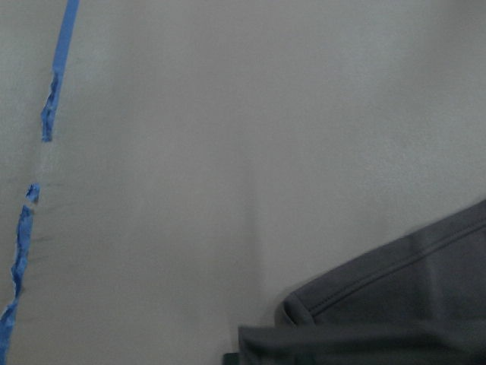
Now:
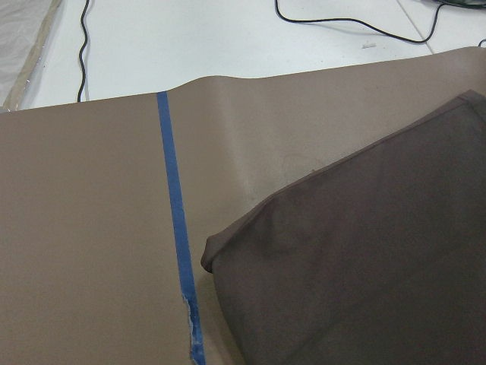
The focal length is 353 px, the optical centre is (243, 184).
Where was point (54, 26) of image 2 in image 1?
out of view
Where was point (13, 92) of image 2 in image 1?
out of view
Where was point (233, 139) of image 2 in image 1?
out of view
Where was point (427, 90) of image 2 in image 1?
out of view
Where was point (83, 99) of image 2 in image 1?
out of view
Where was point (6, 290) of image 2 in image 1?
out of view
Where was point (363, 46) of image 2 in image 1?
out of view
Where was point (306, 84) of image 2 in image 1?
out of view
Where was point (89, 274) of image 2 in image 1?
out of view
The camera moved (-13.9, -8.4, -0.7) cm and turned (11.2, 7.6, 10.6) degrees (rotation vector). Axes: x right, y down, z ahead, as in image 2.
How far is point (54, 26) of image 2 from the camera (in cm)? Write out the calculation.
Match in image 1: out of view, so can't triangulate
Depth: about 54.4 cm
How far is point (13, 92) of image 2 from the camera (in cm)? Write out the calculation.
Match in image 1: out of view, so can't triangulate
Depth: about 46.4 cm
